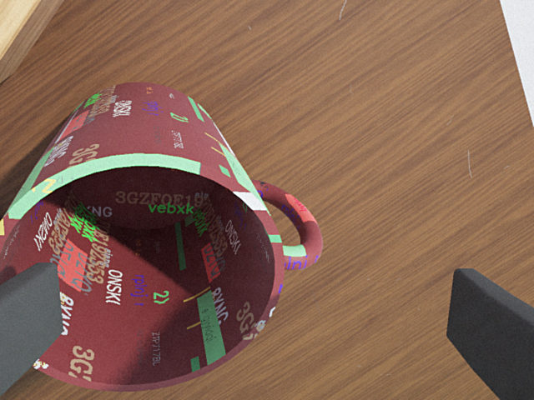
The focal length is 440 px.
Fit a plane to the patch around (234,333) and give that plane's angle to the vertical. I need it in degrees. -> 1 degree.
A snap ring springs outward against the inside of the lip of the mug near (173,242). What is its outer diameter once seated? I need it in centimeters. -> 8.7cm.
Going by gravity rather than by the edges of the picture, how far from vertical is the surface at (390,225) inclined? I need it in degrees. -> 90 degrees.
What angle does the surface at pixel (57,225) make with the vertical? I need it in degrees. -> 2 degrees.
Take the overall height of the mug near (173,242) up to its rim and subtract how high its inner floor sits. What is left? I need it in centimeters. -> 10.9cm.
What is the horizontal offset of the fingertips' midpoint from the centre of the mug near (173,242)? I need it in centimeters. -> 3.2cm.
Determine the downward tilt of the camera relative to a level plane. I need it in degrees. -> 60 degrees.
